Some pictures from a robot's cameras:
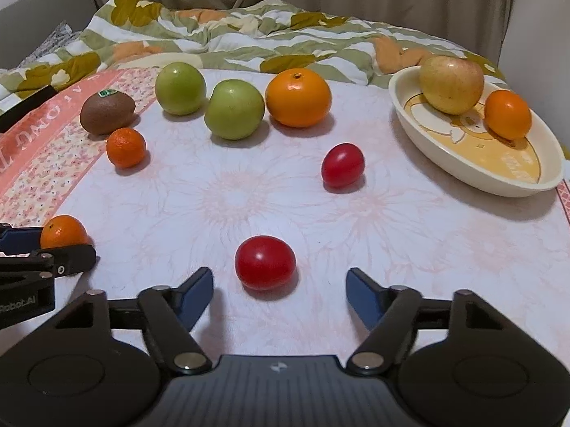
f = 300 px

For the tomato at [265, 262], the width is 0.033 m.
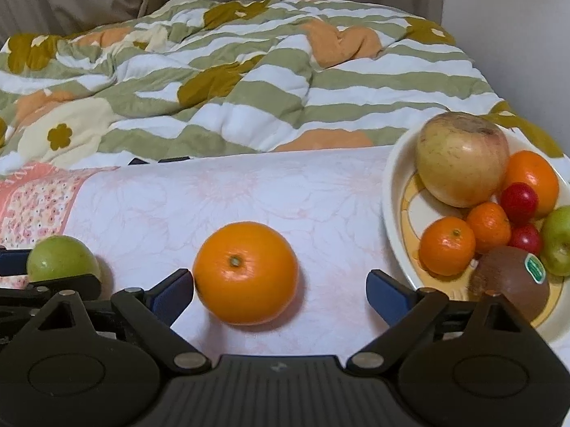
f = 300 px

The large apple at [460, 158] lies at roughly 0.163 m from the camera.
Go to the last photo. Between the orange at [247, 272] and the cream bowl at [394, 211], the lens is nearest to the orange.
